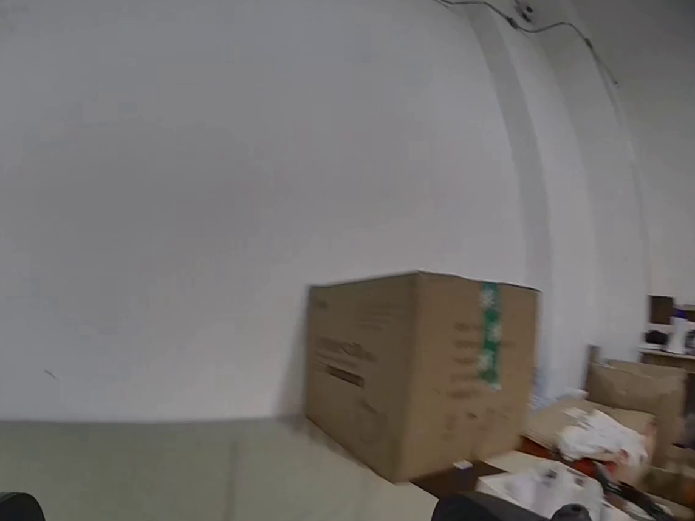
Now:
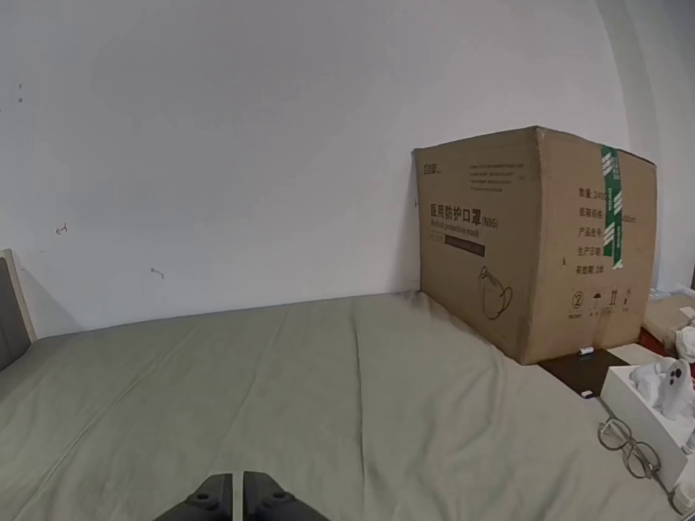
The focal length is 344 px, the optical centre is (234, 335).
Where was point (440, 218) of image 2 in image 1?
[324, 350]
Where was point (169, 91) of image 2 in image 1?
[94, 201]
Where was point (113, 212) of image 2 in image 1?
[19, 306]
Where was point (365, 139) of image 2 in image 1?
[263, 272]
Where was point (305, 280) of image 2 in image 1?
[192, 400]
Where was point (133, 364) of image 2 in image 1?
[14, 462]
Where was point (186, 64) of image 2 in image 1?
[115, 177]
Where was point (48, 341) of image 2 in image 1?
out of view
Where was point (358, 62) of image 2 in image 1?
[268, 199]
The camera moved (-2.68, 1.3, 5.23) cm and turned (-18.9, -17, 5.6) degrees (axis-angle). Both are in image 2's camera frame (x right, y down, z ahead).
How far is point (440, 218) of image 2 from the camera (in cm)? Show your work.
Same point in image 1: (324, 350)
Lens distortion: too large to triangulate
Estimated depth ≈ 89.2 cm
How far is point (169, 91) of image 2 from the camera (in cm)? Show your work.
Same point in image 1: (94, 201)
Lens distortion: too large to triangulate
Estimated depth ≈ 92.8 cm
